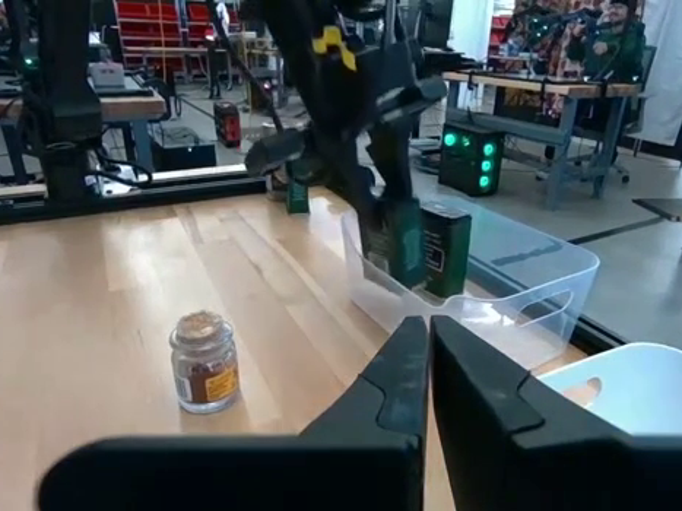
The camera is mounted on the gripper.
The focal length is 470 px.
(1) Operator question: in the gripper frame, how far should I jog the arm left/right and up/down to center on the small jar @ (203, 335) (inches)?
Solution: Move the gripper 4.7 in to the left and 3.6 in down.
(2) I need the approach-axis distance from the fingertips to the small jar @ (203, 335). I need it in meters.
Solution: 0.166 m along the approach axis.
